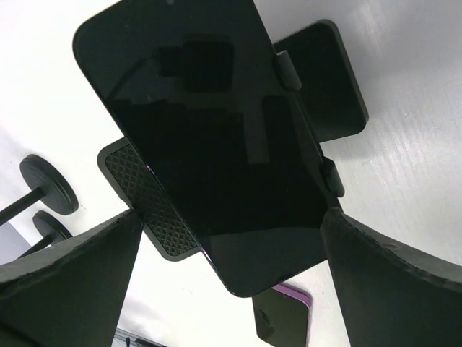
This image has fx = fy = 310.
The sideways correction needed to align the end effector with the phone near 283,305 is 0.054 meters right.
Moving straight along its axis, the tool tip reaches the level of the phone near 283,305 after 0.027 meters.
